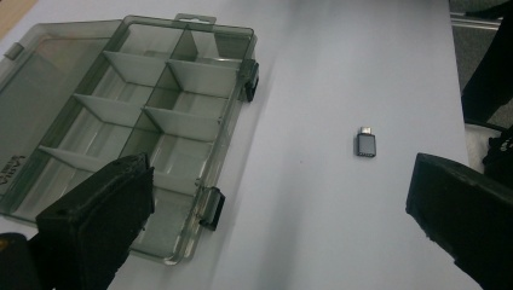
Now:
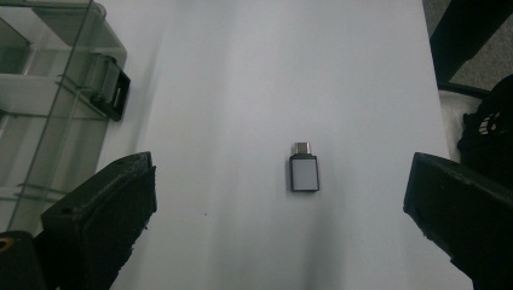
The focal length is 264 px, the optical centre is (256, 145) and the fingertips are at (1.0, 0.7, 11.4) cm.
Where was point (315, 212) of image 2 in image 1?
[372, 169]
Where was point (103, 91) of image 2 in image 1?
[252, 80]
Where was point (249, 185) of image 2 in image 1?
[330, 148]
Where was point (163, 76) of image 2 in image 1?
[278, 80]
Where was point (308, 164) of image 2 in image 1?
[369, 139]
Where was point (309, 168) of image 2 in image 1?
[369, 142]
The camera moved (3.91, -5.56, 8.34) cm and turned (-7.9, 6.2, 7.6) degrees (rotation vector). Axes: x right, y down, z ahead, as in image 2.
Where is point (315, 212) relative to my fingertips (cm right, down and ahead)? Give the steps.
Same point in image 1: (372, 169)
Lens distortion: small
Without the rotation = (372, 169) rotated by (7.9, -6.2, -7.6) degrees = (339, 119)
Parallax in y = 119 − 212 = -93 px
Pixels from centre = 119 − 145 = -26 px
Depth = (focal length × move down − pixels from centre × move ahead) / parallax = (264 × (-5.56) − (-26) × 8.34) / (-93) = (-1467.84 − (-216.84)) / (-93) = -1251 / (-93) = 13.5 cm
Right of the camera = (x − centre x) × depth / focal length = (315 − 256) × 13.5 / 264 = 3.0 cm
Down from the camera = (y − centre y) × depth / focal length = (212 − 145) × 13.5 / 264 = 3.4 cm
Offset = (right, down, depth) − fingertips = (3.0, 3.4, 13.5) − (1.0, 0.7, 11.4) = (2.0, 2.7, 2.1) cm
Between the fingers? no
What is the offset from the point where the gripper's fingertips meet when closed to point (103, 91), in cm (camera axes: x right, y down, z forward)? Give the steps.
Same point in image 1: (252, 80)
Lens distortion: small
Without the rotation = (252, 80) rotated by (7.9, -6.2, -7.6) degrees = (211, 42)
Parallax in x = 211 − 103 = 108 px
Pixels from centre = 211 − 256 = -45 px
Depth = (focal length × move right − pixels from centre × move ahead) / parallax = (264 × 3.91 − (-45) × 8.34) / 108 = (1032.24 − (-375.3)) / 108 = 1407.54 / 108 = 13.0 cm
Right of the camera = (x − centre x) × depth / focal length = (103 − 256) × 13.0 / 264 = -7.5 cm
Down from the camera = (y − centre y) × depth / focal length = (91 − 145) × 13.0 / 264 = -2.7 cm
Offset = (right, down, depth) − fingertips = (-7.5, -2.7, 13.0) − (1.0, 0.7, 11.4) = (-8.5, -3.4, 1.6) cm
Between the fingers? no
